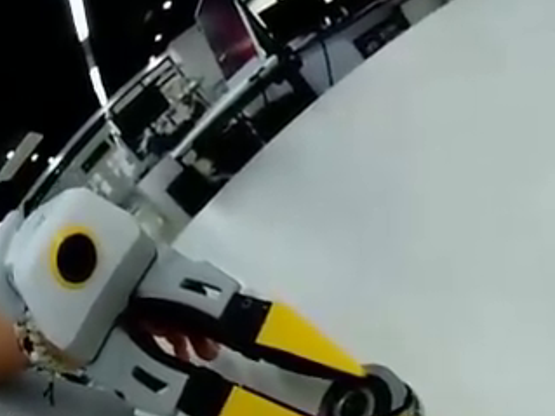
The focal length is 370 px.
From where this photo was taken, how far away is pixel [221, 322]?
around 161 millimetres

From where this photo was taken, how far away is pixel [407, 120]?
around 347 millimetres

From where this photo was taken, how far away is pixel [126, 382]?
around 152 millimetres

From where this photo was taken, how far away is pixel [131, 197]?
around 4358 millimetres

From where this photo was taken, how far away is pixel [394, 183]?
around 272 millimetres

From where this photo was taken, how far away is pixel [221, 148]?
around 3582 millimetres

